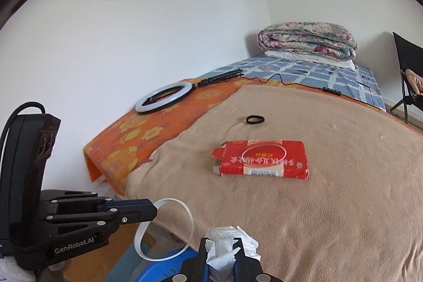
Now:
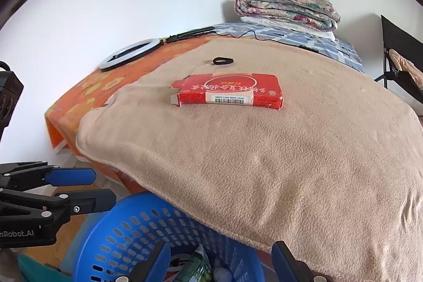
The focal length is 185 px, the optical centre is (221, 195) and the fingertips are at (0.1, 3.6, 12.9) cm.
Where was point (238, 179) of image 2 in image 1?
[270, 249]
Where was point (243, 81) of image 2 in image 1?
[275, 152]
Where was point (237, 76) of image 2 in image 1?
[269, 146]
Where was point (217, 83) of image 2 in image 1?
[252, 155]
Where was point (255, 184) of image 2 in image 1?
[282, 253]
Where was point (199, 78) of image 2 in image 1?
[236, 146]
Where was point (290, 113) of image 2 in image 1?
[314, 183]
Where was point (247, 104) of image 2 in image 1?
[278, 176]
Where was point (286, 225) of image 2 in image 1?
out of view
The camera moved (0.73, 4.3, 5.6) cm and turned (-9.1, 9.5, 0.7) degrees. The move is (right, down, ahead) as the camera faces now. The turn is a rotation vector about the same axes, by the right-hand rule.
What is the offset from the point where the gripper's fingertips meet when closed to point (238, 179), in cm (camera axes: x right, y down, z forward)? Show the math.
In image 1: (270, 249)
Lens distortion: too large to triangulate
Estimated depth: about 16.3 cm
Right of the camera = (x - centre x) * depth / focal length = (238 - 221) * 16.3 / 185 = 1.5 cm
Down from the camera = (y - centre y) * depth / focal length = (179 - 195) * 16.3 / 185 = -1.4 cm
Offset = (right, down, depth) - fingertips = (1.5, -1.4, 16.3) - (0.1, 3.6, 12.9) = (1.4, -5.0, 3.4) cm
Between the fingers? no
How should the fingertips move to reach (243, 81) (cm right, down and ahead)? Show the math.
In image 1: (275, 152)
Lens distortion: too large to triangulate
Estimated depth: about 21.4 cm
Right of the camera: about 3.0 cm
Down from the camera: about -15.4 cm
Offset = (right, down, depth) - fingertips = (3.0, -15.4, 21.4) - (0.1, 3.6, 12.9) = (2.9, -19.0, 8.5) cm
Between the fingers? no
